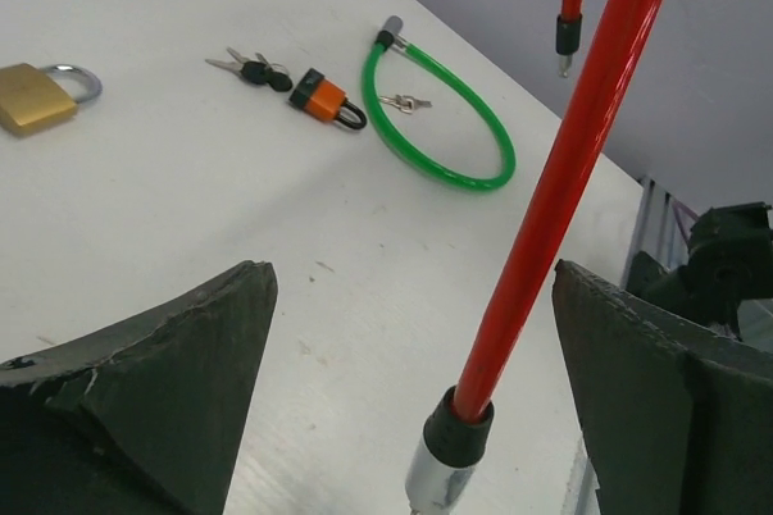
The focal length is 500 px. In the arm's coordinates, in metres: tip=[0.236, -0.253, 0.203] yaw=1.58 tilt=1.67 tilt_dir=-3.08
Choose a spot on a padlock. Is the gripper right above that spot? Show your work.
Padlock: pixel (35, 104)
Spot straight below the gripper: (254, 468)
Error right in the image ≈ -0.191 m
Error up in the image ≈ 0.178 m
Image right, in the arm's axes = (cos(yaw), sin(yaw)) = (cos(1.58), sin(1.58)) = (-0.009, 1.000)
Image up, in the arm's axes = (-sin(yaw), cos(yaw)) = (-1.000, -0.009)
Move = error right × image right + error up × image up = -0.191 × (-0.009, 1.000) + 0.178 × (-1.000, -0.009) = (-0.176, -0.193) m
Target = tip + move = (0.236, -0.253) + (-0.176, -0.193) = (0.060, -0.446) m
Distance to move = √((-0.176)² + (-0.193)²) = 0.261 m
Lined up (within 0.02 m)? 0.261 ≥ 0.02, so no
